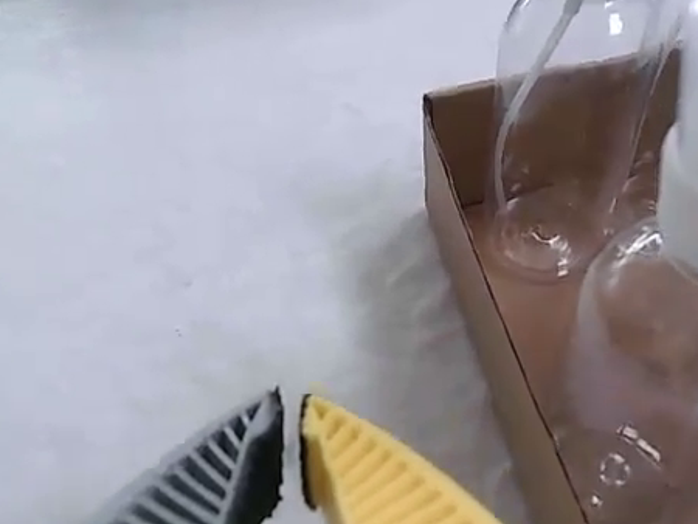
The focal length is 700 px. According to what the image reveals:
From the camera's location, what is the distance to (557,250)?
0.242m

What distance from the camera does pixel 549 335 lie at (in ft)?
0.739

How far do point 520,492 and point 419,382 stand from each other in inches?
1.73

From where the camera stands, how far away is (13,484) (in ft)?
0.687

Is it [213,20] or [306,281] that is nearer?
[306,281]

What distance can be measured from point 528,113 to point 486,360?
0.241ft

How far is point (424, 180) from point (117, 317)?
0.127 m

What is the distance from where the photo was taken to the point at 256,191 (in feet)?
0.919

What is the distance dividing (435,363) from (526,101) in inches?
3.34

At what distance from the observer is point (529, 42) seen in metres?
0.184

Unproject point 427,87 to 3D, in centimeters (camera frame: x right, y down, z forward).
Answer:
(3.5, -7.7, 31.2)

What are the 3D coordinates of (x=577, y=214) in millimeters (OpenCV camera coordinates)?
(79, -16, 245)

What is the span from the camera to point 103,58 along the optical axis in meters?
0.346

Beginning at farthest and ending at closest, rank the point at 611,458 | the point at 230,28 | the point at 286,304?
the point at 230,28 → the point at 286,304 → the point at 611,458

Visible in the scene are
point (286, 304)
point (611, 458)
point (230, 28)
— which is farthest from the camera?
point (230, 28)

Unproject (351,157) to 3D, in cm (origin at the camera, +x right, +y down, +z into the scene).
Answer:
(0.1, -4.3, 28.8)

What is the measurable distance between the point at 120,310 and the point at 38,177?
0.087 metres

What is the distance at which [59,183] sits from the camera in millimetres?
292

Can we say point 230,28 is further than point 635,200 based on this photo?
Yes

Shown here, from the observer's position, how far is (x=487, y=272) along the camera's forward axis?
0.794ft

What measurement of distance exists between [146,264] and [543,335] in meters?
0.144

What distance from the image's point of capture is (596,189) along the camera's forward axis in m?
0.237
